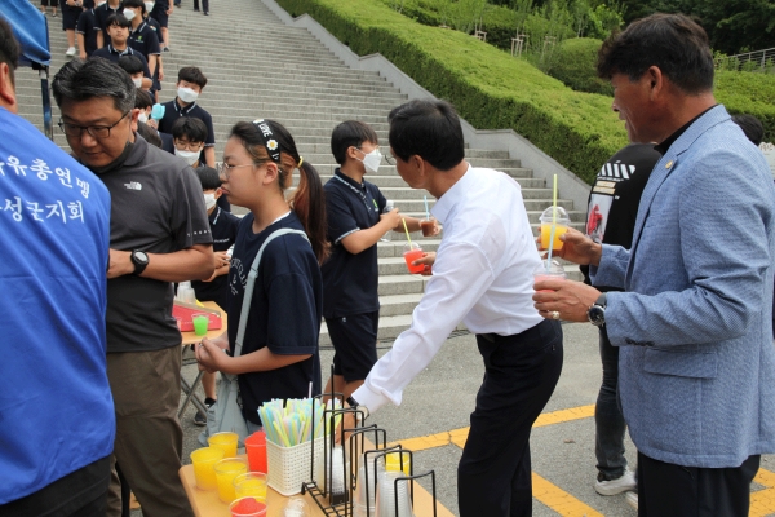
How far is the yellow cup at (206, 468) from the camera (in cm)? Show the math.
Opposite edges: (207, 446), (207, 490)
Actual span ≈ 14.8 cm
Apparent span = 490 - 446 = 44 px
Focal length ≈ 610 px
Depth = focal length × actual span / apparent span = 610 × 14.8 / 44 = 205.2 cm
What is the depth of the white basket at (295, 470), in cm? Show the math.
Opposite edges: (268, 485), (323, 437)
Actual span ≈ 23.6 cm
Apparent span = √((323 - 268)² + (485 - 437)²) = 73 px
Depth = focal length × actual span / apparent span = 610 × 23.6 / 73 = 197.2 cm
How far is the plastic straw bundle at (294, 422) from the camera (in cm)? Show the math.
Opposite edges: (257, 410), (330, 408)
Actual span ≈ 23.6 cm
Apparent span = √((330 - 257)² + (410 - 408)²) = 73 px
Depth = focal length × actual span / apparent span = 610 × 23.6 / 73 = 197.2 cm
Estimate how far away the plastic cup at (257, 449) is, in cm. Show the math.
Opposite edges: (255, 431), (259, 472)
Actual span ≈ 14.3 cm
Apparent span = √((259 - 255)² + (472 - 431)²) = 41 px
Depth = focal length × actual span / apparent span = 610 × 14.3 / 41 = 212.8 cm
